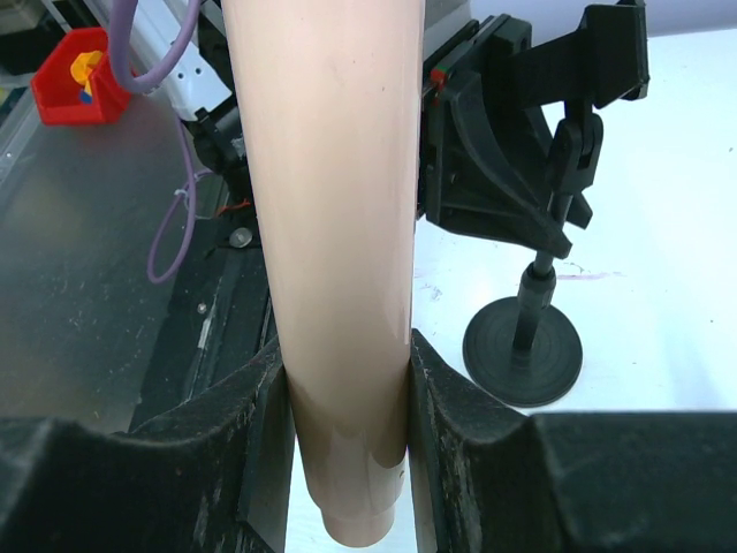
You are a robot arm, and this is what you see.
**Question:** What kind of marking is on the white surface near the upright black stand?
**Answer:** There is a faint purplish streak on it.

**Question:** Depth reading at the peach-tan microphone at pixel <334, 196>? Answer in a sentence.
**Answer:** Its depth is about 77mm.

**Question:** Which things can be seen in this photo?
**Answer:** A peach-tan tapered object, black gripper fingers, a second black gripper, a black stand with a round base, purple cables and a red container.

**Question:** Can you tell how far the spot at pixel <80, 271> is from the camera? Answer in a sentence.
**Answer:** I'd estimate 595mm.

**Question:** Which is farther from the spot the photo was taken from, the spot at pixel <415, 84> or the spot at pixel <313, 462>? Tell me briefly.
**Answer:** Probably the spot at pixel <313, 462>.

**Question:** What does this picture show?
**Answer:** A gripper holds a smooth, peach-coloured tapered object above a white surface, while another black robotic gripper by a round-based stand is behind it.

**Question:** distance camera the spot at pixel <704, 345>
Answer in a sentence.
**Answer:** It's roughly 411mm from the lens.

